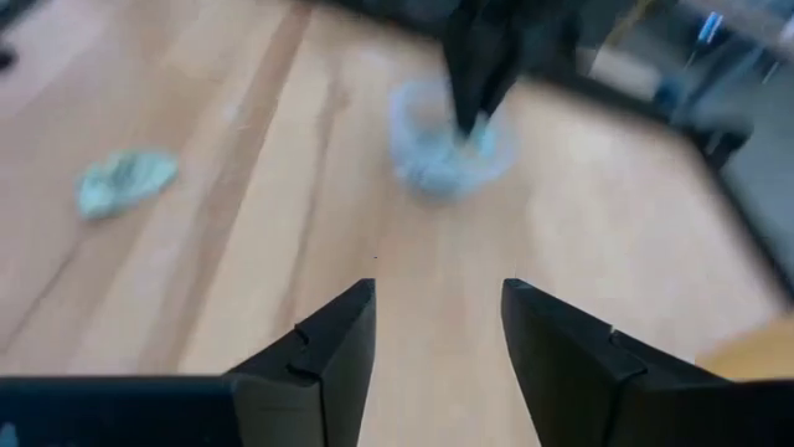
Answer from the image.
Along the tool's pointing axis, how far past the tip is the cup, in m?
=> 0.227
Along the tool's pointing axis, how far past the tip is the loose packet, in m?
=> 0.131
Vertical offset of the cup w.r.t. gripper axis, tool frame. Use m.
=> 0.006 up
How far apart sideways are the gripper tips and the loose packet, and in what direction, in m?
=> 0.172 left
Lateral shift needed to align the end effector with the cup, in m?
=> 0.029 right
